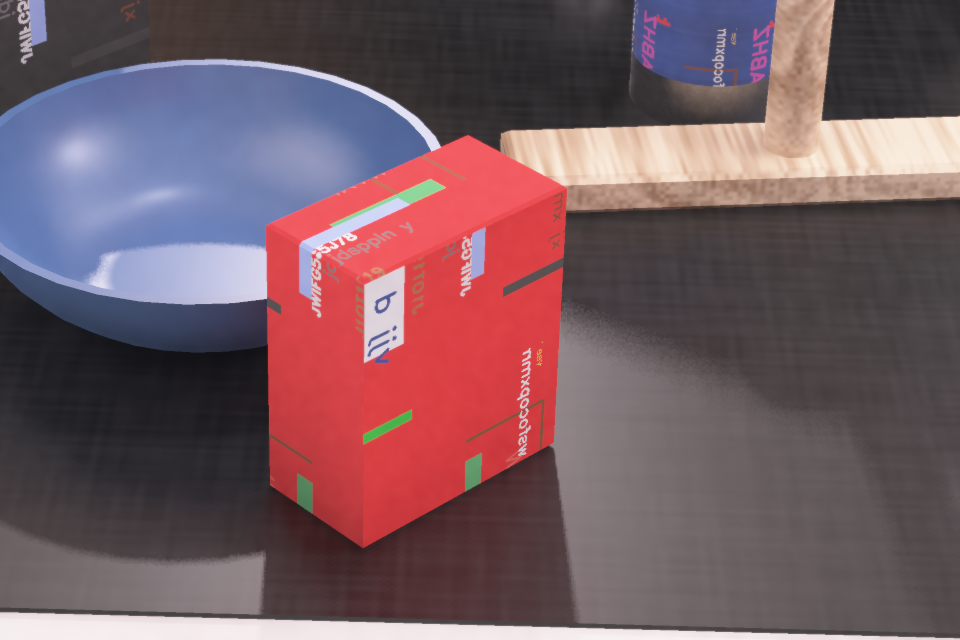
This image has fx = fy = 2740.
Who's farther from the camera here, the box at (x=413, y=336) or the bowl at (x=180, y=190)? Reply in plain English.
The bowl lies farther out.
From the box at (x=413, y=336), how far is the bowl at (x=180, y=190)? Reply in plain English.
roughly 16.0 centimetres
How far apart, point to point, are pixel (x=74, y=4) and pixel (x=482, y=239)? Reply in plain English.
Roughly 21.5 centimetres.
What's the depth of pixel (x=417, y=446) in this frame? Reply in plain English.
The camera is 62.6 centimetres from pixel (x=417, y=446).
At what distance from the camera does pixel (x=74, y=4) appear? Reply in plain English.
About 77.8 centimetres.
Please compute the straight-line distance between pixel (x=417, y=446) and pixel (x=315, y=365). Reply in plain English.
About 3.2 centimetres apart.
